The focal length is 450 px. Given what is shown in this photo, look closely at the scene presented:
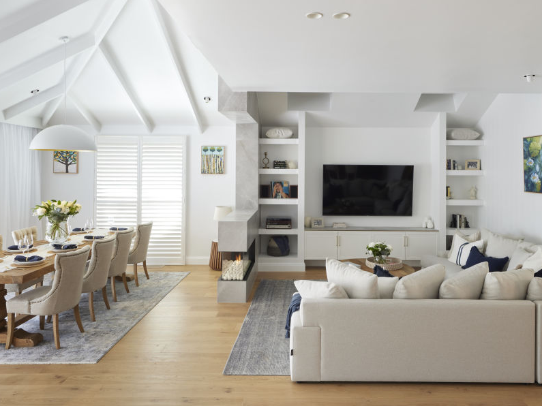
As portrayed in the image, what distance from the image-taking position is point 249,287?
6002 mm

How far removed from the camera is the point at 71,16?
15.4 ft

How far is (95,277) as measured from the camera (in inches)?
184

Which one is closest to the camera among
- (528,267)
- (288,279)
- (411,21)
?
(411,21)

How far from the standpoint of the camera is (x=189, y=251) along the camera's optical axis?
7896 mm

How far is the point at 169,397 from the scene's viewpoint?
3112 millimetres

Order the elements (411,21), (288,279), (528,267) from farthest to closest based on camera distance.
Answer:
(288,279), (528,267), (411,21)

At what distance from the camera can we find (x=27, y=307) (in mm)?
3879

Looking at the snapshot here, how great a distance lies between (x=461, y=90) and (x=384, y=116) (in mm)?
2085

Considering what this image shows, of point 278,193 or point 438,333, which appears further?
point 278,193

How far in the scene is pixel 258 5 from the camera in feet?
9.22

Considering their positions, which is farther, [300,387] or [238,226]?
[238,226]

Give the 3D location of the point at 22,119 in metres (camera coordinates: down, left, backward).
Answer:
(-1.34, 3.99, -7.00)

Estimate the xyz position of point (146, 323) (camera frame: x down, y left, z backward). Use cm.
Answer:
(127, 132, -471)

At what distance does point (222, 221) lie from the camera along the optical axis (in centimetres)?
548

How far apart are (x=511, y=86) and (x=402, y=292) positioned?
124 inches

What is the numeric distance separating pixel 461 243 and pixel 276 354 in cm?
373

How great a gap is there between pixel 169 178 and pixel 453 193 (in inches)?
192

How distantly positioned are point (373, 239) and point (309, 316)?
4.36 m

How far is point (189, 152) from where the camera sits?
25.7 ft

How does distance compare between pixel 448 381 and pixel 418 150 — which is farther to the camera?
pixel 418 150

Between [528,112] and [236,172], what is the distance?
4.03 m

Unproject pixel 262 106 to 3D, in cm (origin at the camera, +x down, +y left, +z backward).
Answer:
(-154, 15, -722)
